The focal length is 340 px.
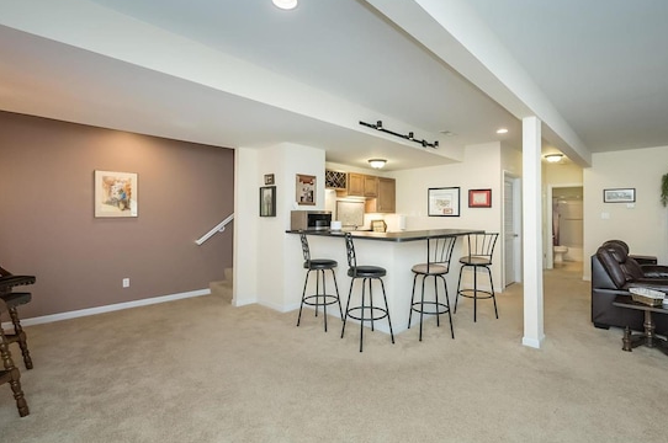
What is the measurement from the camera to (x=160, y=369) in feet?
9.48

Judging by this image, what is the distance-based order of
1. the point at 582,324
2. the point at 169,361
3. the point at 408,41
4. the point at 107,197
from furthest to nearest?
1. the point at 107,197
2. the point at 582,324
3. the point at 169,361
4. the point at 408,41

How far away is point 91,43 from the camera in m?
2.01

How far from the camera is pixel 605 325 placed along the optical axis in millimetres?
3564

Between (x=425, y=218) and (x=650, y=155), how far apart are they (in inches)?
154

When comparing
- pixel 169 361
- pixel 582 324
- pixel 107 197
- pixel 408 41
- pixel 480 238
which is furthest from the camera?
pixel 480 238

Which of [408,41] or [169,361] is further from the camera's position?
[169,361]

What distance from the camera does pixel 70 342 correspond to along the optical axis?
3506mm

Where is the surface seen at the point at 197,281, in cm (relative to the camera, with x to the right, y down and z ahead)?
(-209, 91, 544)

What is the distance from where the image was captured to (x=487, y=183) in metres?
5.52

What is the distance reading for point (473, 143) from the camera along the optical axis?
18.2 ft

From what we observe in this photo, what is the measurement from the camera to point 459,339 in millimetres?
3404

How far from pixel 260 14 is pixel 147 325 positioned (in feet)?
11.5

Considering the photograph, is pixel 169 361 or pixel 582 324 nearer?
pixel 169 361

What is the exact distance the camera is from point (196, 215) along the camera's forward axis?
5393mm

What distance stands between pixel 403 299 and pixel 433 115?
225 cm

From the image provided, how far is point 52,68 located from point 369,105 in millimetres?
2733

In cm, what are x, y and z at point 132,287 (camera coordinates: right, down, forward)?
(-270, 88, 479)

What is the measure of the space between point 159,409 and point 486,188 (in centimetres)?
517

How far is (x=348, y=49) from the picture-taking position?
8.13 ft

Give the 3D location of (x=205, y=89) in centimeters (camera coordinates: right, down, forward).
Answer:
(-96, -100, 257)

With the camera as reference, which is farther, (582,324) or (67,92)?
(582,324)

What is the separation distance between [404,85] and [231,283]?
151 inches
